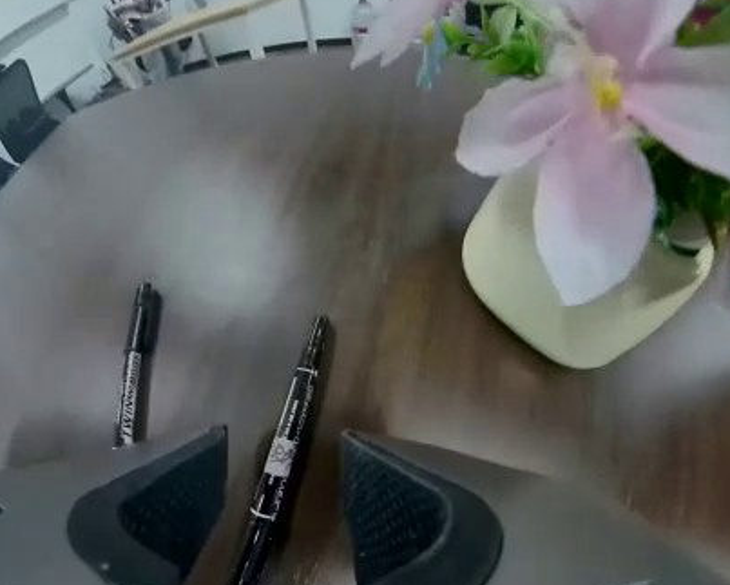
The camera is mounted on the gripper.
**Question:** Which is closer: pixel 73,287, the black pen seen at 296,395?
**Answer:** the black pen seen at 296,395

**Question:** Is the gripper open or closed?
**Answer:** It is open.

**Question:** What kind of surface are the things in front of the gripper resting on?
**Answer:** A dark brown wood-look table.

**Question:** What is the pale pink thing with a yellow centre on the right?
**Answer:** It is a flower, probably an artificial one.

